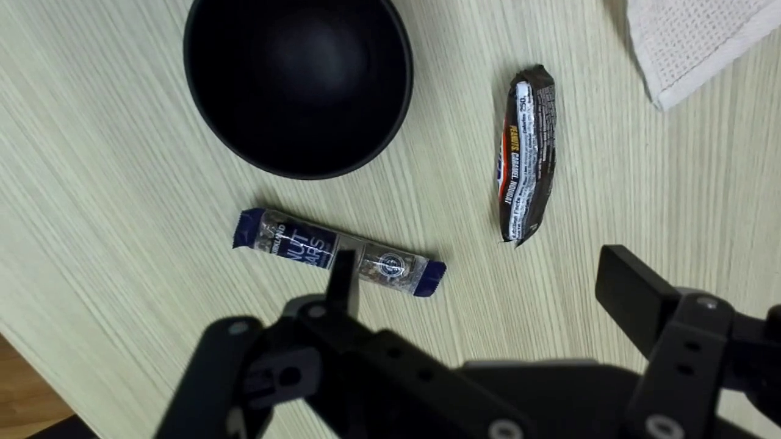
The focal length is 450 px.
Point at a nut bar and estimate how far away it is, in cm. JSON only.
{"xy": [393, 268], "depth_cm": 34.4}
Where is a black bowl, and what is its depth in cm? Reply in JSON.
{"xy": [299, 86], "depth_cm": 28.5}
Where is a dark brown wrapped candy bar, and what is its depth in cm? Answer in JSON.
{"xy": [530, 159], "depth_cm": 29.5}
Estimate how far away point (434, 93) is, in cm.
30.2
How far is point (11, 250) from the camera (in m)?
0.367
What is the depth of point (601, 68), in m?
0.293
